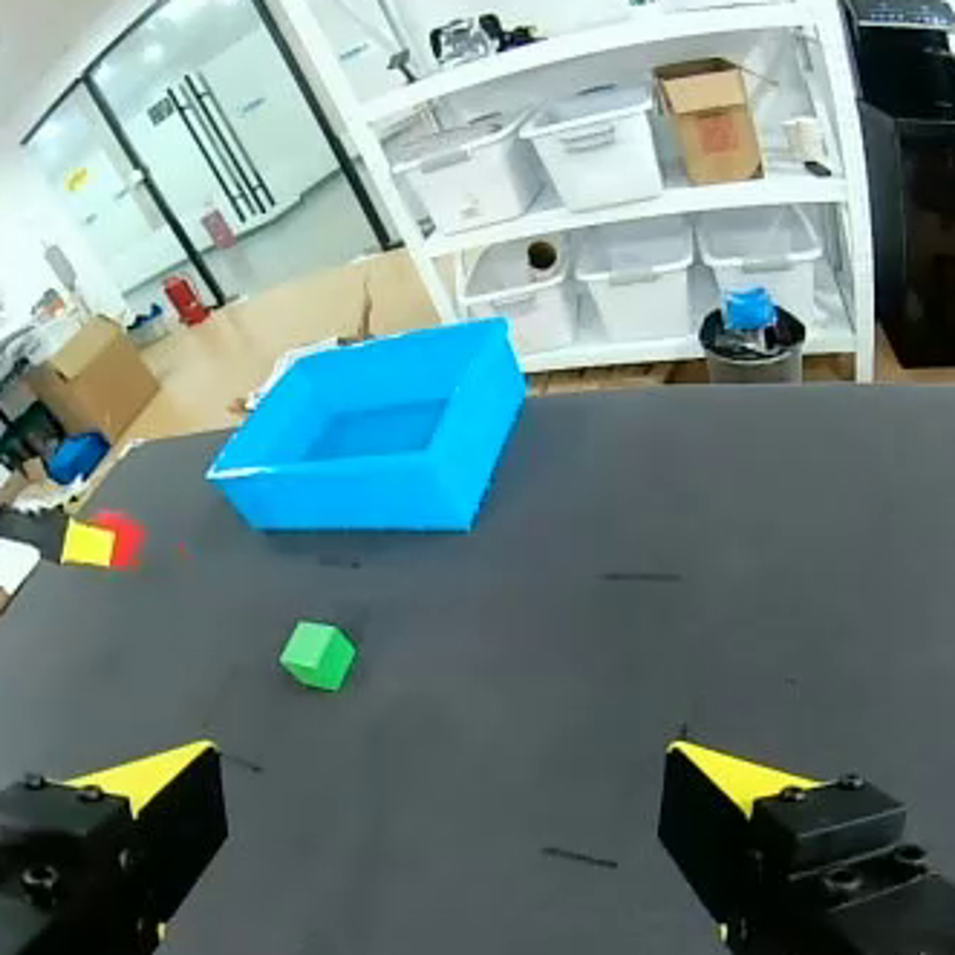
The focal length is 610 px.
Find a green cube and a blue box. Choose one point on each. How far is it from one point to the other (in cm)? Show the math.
Green cube: at (318, 650), depth ≈ 35.5 cm
Blue box: at (379, 434), depth ≈ 54.1 cm
Offset in the image plane ≈ 16.2 cm
Depth offset = 54.1 - 35.5 = 18.6 cm
Total distance = √(offset in the image plane² + depth offset²) = √(16.2² + 18.6²) = 24.7 cm
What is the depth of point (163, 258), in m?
3.735
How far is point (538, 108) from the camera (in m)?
1.337
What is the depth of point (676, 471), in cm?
38.3
